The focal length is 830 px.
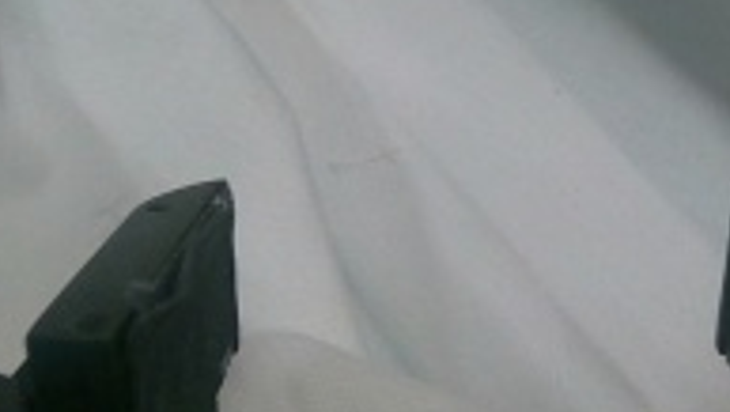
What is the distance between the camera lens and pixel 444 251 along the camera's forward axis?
18.2cm

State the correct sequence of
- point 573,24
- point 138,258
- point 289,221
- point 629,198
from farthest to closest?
point 573,24
point 629,198
point 289,221
point 138,258

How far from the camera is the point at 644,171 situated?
0.182 meters

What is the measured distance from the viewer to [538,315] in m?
0.173

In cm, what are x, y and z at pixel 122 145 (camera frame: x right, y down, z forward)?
(-4.8, -1.2, 16.8)

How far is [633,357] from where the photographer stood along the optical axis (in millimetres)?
166

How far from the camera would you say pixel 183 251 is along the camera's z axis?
0.083 m

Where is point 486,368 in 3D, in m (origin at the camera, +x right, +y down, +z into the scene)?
(0.025, 0.034, 0.170)

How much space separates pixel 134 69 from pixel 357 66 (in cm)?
5.8

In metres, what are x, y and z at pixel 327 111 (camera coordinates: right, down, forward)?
(-0.009, -0.023, 0.201)

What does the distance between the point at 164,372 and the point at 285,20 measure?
0.152 meters

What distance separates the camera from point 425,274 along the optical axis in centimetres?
18.1

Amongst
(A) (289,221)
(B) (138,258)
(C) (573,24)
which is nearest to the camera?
(B) (138,258)

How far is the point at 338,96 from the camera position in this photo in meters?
0.203

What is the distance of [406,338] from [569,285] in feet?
0.120

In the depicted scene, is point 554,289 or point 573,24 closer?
point 554,289

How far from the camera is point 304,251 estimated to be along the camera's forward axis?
6.18 inches

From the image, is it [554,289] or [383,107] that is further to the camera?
[383,107]

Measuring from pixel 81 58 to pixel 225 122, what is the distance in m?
0.034

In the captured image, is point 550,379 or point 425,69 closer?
point 550,379

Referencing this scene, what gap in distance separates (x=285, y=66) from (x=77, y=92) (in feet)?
0.180

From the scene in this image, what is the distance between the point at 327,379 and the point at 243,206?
0.152 ft

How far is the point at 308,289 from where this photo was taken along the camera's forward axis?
153 millimetres
